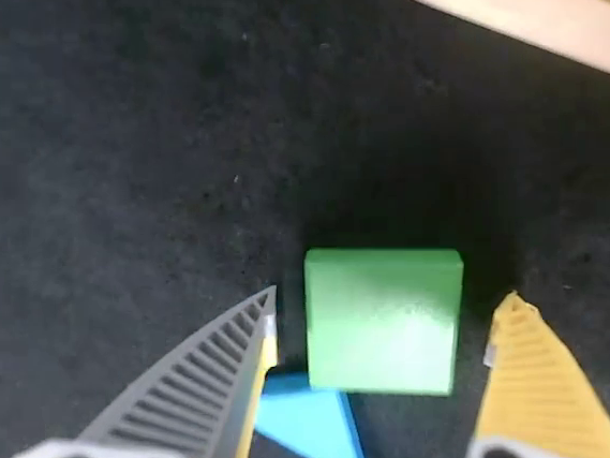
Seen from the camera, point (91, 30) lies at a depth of 109 mm.
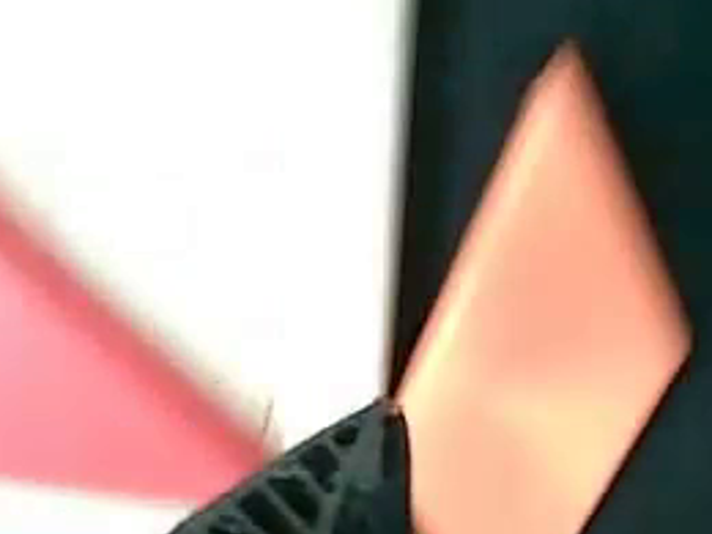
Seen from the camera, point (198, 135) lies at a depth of 133 mm.
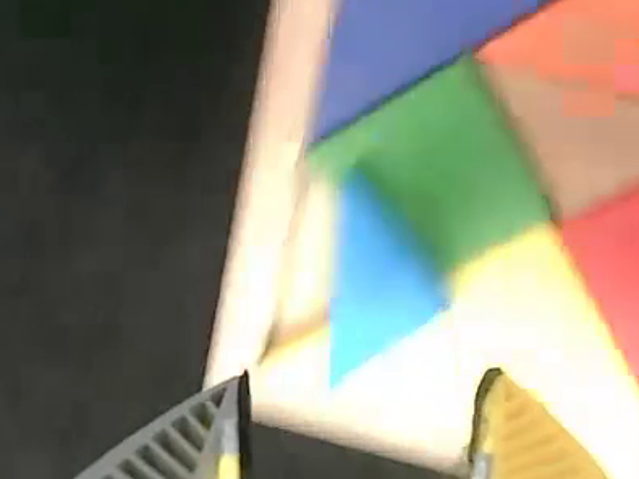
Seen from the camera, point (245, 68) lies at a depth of 155 mm.
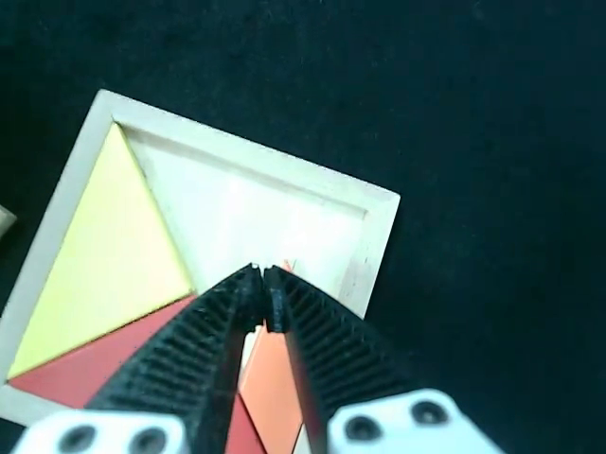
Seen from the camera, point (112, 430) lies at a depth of 72 mm.
